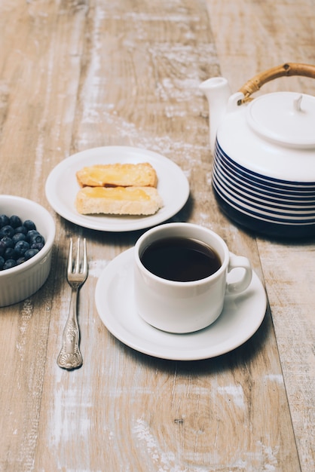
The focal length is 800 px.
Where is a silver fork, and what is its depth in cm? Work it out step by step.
Pixel: (71, 323)
Edges: (68, 369), (79, 239)
Size in pixels = √((79 - 68)² + (369 - 239)²) = 130 px
Actual size ≈ 11.6 cm
Distance from the camera = focal length · actual size / size in pixels = 800 · 11.6 / 130 = 71.4 cm
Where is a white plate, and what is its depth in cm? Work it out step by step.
Pixel: (167, 342)
Edges: (96, 304), (255, 332)
Size in pixels = √((255 - 96)² + (332 - 304)²) = 161 px
Actual size ≈ 14.2 cm
Distance from the camera = focal length · actual size / size in pixels = 800 · 14.2 / 161 = 70.6 cm
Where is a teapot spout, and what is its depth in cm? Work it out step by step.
Pixel: (215, 103)
Edges: (212, 153), (217, 77)
Size in pixels = √((217 - 212)² + (153 - 77)²) = 76 px
Actual size ≈ 8.4 cm
Distance from the camera = focal length · actual size / size in pixels = 800 · 8.4 / 76 = 88.4 cm
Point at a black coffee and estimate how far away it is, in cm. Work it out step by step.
Pixel: (180, 259)
Edges: (141, 255), (220, 262)
Size in pixels = √((220 - 141)² + (262 - 255)²) = 79 px
Actual size ≈ 7.0 cm
Distance from the camera = focal length · actual size / size in pixels = 800 · 7.0 / 79 = 70.9 cm
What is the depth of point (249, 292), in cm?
74.0
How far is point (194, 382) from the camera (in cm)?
68.4
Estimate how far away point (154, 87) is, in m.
1.116
